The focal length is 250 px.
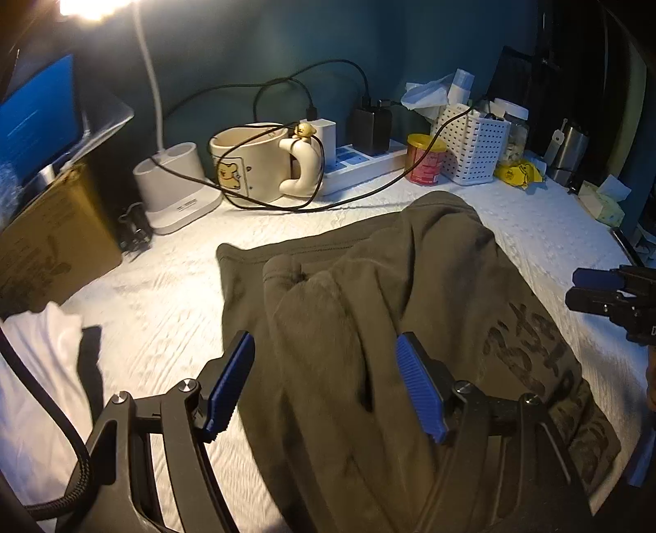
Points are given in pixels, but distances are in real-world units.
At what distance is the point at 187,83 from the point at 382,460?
0.40m

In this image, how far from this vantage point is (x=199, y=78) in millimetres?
211

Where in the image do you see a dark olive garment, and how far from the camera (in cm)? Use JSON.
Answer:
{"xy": [368, 328], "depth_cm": 15.1}

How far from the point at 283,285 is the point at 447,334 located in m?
0.12

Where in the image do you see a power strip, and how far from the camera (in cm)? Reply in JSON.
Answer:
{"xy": [360, 164], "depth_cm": 30.5}

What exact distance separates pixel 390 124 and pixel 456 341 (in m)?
0.29

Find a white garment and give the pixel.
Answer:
(56,356)

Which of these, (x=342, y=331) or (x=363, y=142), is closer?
(x=342, y=331)

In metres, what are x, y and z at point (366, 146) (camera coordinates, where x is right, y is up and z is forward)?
(0.055, 0.174, 0.315)

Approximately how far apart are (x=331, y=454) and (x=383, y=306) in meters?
0.10

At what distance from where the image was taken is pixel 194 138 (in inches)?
10.68

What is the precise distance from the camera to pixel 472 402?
63mm

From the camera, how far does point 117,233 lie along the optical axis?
22.4cm

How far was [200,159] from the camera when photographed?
291mm

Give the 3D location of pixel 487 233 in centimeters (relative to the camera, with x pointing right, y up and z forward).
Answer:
(14.7, 3.5, 19.4)

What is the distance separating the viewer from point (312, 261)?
0.21 meters

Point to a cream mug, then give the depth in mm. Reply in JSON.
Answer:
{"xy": [250, 159], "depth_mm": 243}

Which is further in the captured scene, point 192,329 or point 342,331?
point 192,329

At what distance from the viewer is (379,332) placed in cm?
14.7

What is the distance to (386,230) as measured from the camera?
0.711 ft

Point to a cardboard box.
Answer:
(48, 237)

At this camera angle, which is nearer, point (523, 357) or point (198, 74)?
point (523, 357)
